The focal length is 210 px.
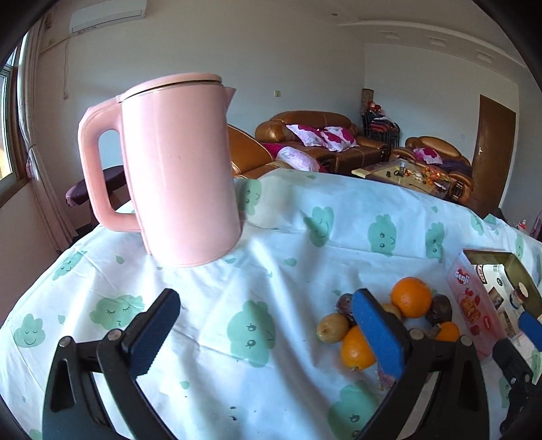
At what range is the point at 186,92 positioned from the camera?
150 millimetres

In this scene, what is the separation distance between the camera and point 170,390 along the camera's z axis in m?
0.113

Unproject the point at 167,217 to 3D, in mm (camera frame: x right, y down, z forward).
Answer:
(-106, -15, 210)

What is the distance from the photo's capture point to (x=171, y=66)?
1.431 metres

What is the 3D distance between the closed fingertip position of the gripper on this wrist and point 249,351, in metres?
0.063

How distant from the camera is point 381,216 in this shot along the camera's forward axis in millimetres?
265

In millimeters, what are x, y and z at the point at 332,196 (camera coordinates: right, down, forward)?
(97, -50, 281)

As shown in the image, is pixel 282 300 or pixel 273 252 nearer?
pixel 282 300

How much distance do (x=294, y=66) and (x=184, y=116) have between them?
311.8 cm

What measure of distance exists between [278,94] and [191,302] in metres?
2.908

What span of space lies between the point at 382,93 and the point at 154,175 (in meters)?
4.845

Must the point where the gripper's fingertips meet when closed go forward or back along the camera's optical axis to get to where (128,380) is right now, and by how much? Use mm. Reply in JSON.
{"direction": "back", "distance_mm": 91}

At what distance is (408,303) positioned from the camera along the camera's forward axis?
0.501 ft

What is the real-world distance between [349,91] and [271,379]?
4474 millimetres

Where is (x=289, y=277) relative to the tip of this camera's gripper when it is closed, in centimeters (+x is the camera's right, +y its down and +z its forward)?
(2.5, 1.2, 7.8)

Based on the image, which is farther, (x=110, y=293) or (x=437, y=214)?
(x=437, y=214)

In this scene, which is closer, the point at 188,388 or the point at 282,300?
the point at 188,388

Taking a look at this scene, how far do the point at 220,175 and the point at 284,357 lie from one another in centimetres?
19.3

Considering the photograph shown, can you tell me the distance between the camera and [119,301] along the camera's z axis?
0.183 meters

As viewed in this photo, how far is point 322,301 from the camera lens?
192 millimetres

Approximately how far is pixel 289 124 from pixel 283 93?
1.929 ft

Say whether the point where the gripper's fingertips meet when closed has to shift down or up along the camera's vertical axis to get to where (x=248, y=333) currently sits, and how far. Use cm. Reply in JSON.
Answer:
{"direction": "down", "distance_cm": 5.0}

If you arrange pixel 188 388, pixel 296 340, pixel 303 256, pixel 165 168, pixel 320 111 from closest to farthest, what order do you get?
pixel 188 388 → pixel 296 340 → pixel 165 168 → pixel 303 256 → pixel 320 111

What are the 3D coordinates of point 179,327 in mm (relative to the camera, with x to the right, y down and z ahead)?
(-79, 89, 166)

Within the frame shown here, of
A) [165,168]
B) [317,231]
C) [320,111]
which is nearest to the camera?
[165,168]

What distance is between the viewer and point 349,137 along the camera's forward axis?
2.655 m

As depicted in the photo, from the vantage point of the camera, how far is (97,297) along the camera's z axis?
0.545 ft
